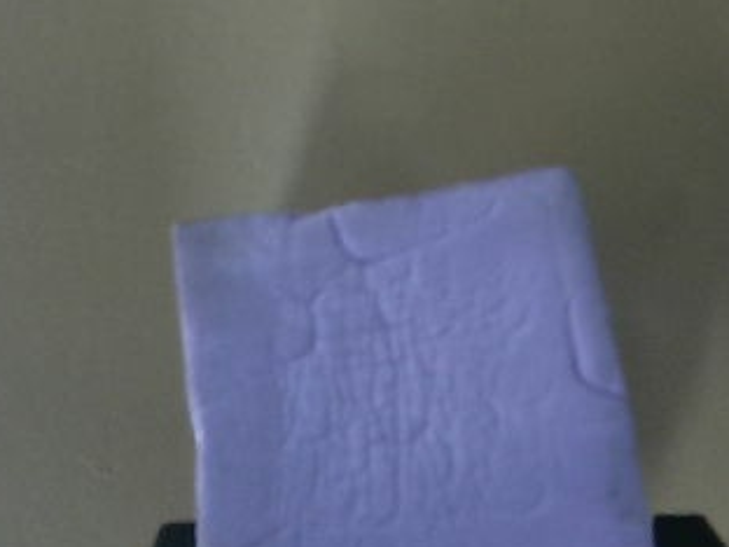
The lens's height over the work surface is 0.190m.
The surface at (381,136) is 0.000m above the work surface.
